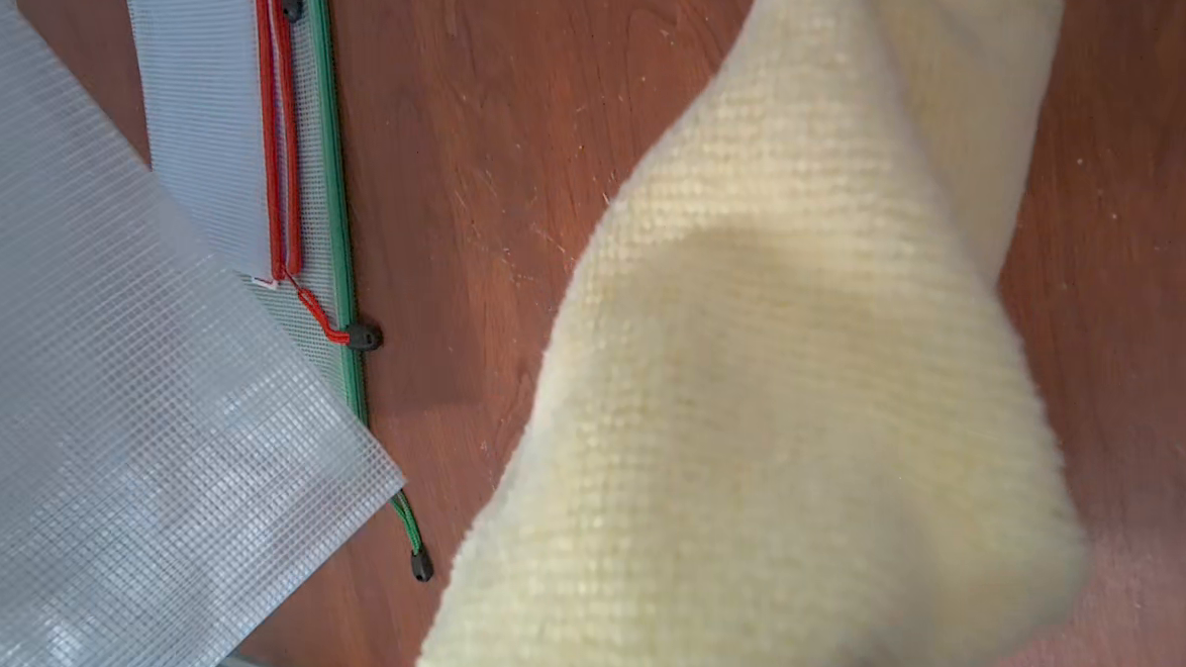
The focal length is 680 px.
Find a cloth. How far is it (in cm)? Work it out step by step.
Pixel: (774, 531)
Edges: (516, 449), (1057, 449)
Apparent size = 1057 − 516 = 541 px
Physical size ≈ 6.2 cm
Distance = focal length × physical size ÷ apparent size = 680 × 6.2 ÷ 541 = 7.8 cm
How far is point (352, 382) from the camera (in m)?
0.399
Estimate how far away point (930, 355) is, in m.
0.077
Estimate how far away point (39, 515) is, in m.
0.253
